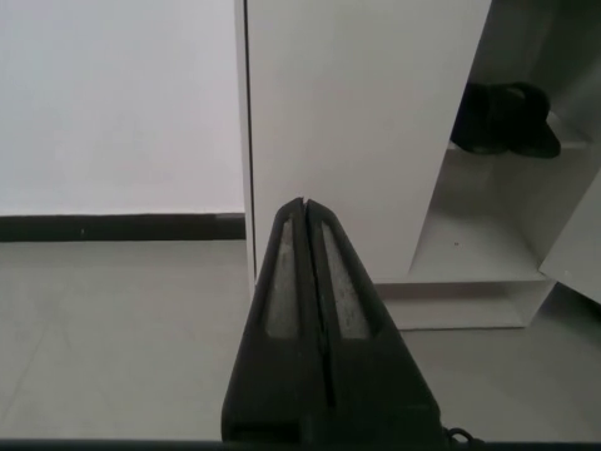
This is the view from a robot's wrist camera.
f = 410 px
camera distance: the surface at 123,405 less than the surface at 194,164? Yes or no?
yes

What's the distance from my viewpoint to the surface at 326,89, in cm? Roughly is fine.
approximately 43cm

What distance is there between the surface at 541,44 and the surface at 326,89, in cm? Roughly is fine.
approximately 47cm

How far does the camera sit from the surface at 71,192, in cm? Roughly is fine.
approximately 79cm

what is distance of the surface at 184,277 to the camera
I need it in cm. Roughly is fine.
approximately 80cm

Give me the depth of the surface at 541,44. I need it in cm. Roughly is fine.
approximately 69cm

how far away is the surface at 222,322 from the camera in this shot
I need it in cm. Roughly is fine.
approximately 72cm

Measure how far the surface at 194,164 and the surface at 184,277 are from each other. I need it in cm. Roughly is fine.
approximately 22cm

